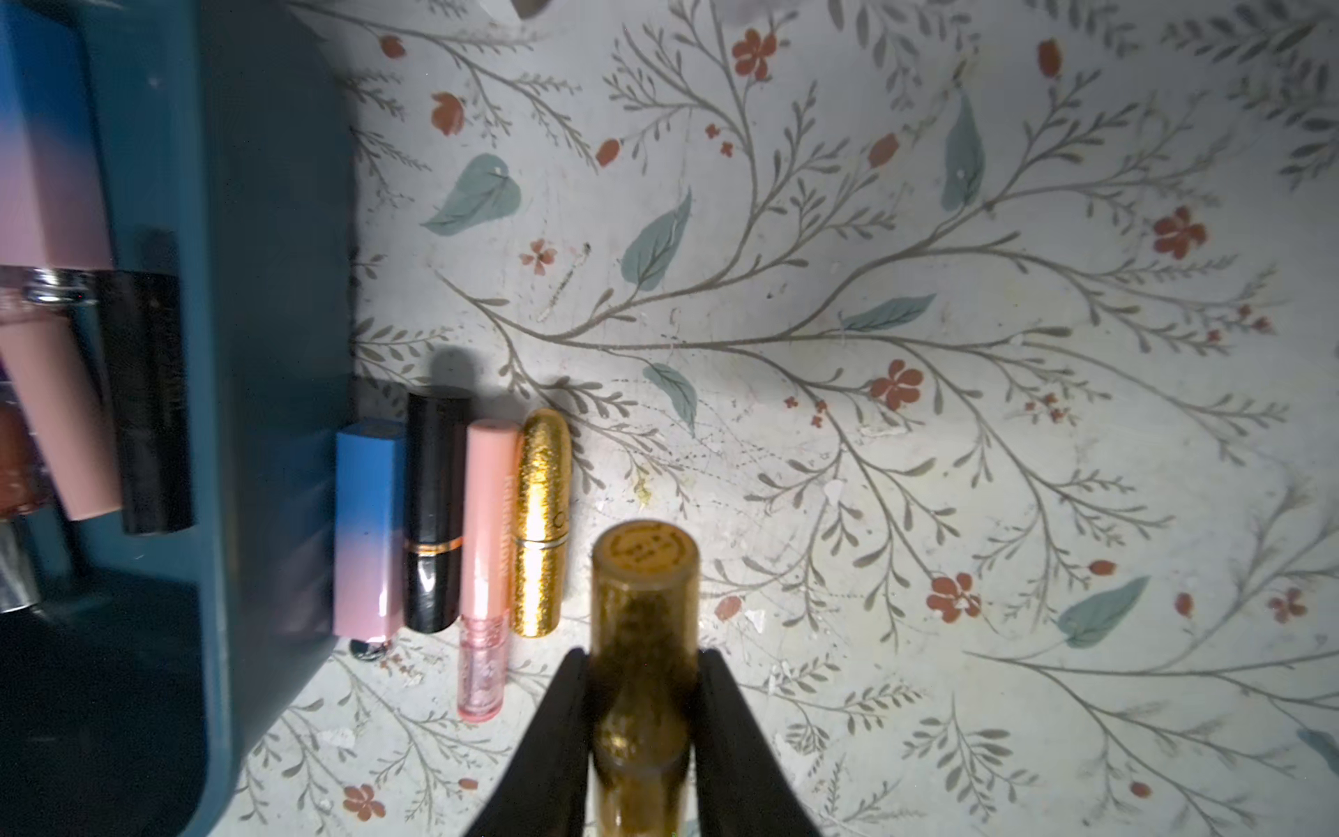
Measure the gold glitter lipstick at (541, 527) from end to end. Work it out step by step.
Real span ≈ 7.5 cm
Edges: (536, 637), (548, 409)
Span in the image = √((548 - 536)² + (637 - 409)²) = 228 px
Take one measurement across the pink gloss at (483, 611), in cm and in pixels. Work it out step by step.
Real span ≈ 10.6 cm
Edges: (478, 722), (494, 420)
Span in the image = √((494 - 478)² + (722 - 420)²) = 302 px
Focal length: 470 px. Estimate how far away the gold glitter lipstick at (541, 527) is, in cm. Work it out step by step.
Distance = focal length × real span / span in the image = 470 × 7.5 / 228 = 15.5 cm
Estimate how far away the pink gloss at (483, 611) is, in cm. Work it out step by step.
Distance = focal length × real span / span in the image = 470 × 10.6 / 302 = 16.5 cm
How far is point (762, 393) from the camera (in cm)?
16.0
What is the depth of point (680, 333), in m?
0.158
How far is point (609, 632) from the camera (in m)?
0.074
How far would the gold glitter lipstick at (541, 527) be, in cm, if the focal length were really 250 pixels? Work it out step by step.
Distance = focal length × real span / span in the image = 250 × 7.5 / 228 = 8.2 cm
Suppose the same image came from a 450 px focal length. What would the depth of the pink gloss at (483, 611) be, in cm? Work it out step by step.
Distance = focal length × real span / span in the image = 450 × 10.6 / 302 = 15.8 cm
